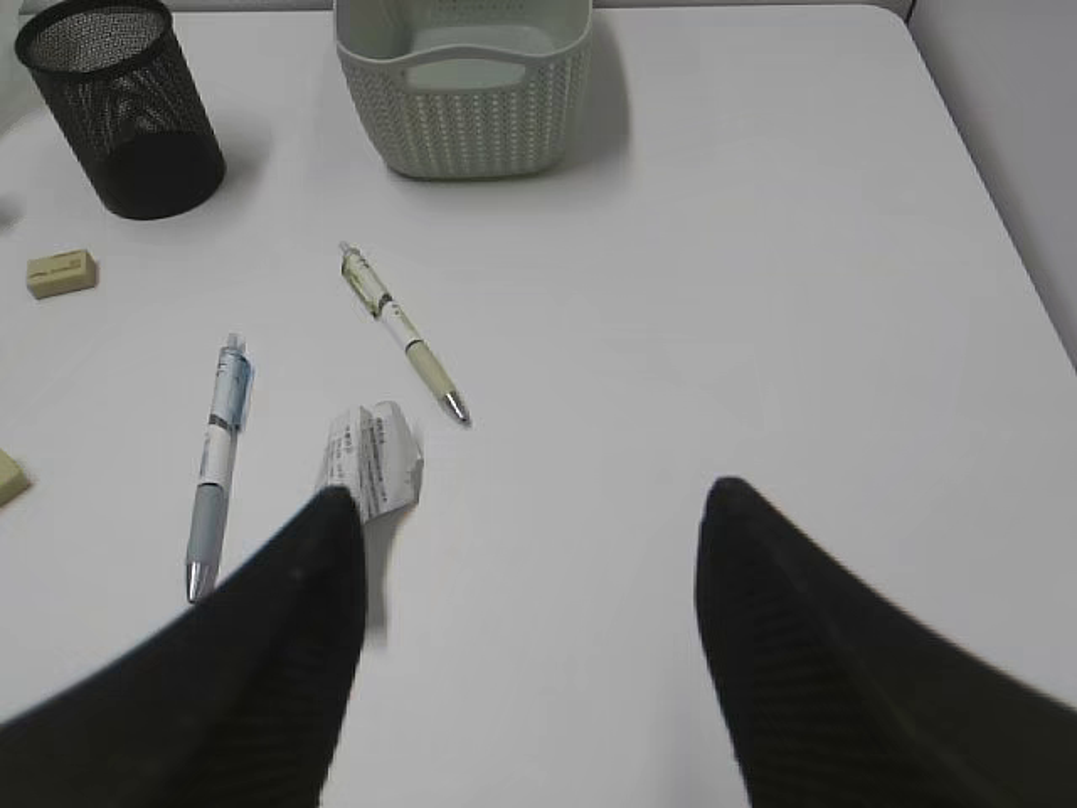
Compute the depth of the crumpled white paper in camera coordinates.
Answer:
14.2 inches
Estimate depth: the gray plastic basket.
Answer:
17.6 inches
